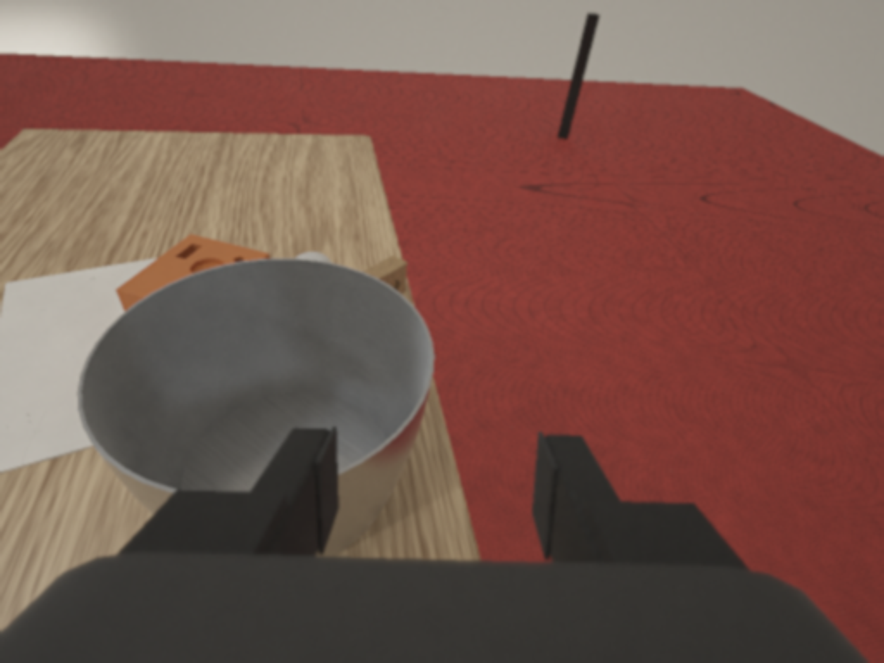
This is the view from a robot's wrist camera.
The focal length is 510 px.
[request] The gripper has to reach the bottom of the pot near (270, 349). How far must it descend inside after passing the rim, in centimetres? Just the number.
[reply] 12.4
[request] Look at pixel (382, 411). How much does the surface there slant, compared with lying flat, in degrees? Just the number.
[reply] 75
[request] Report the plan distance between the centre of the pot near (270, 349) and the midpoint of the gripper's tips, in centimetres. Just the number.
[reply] 17.4
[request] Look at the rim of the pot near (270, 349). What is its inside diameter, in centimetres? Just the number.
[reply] 19.5
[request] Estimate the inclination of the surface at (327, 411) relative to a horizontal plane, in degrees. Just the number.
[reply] 0
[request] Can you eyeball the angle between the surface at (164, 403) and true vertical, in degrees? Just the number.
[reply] 11
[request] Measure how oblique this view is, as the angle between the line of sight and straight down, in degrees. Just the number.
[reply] 49
